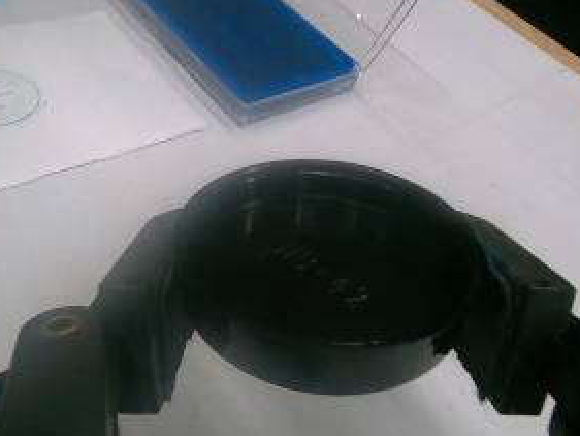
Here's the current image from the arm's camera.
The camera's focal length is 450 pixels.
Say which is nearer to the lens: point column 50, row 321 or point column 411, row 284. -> Pretty sure it's point column 50, row 321.
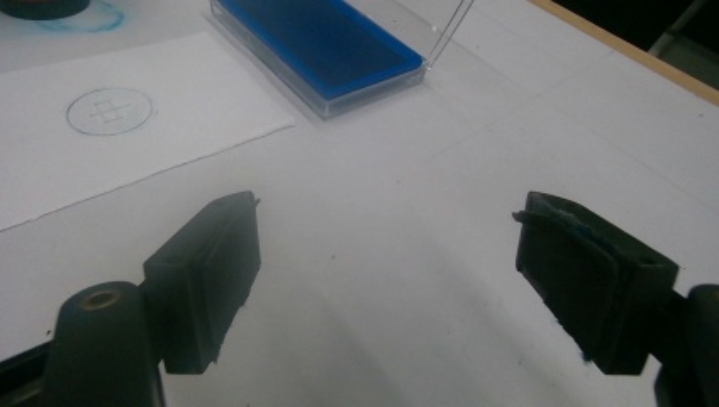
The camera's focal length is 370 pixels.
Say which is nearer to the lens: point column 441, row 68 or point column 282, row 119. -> Pretty sure it's point column 282, row 119.
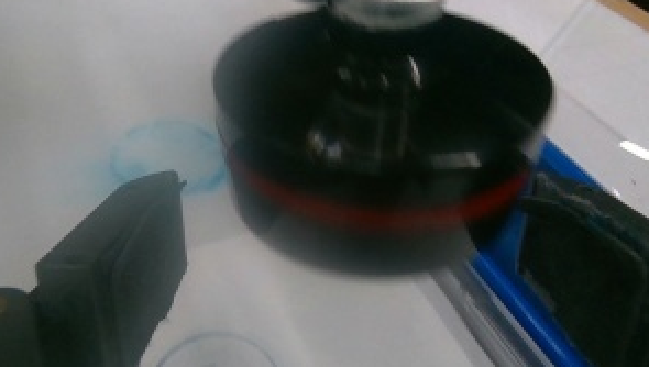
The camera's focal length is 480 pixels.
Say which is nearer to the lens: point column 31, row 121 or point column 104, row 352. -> Pretty sure it's point column 104, row 352.
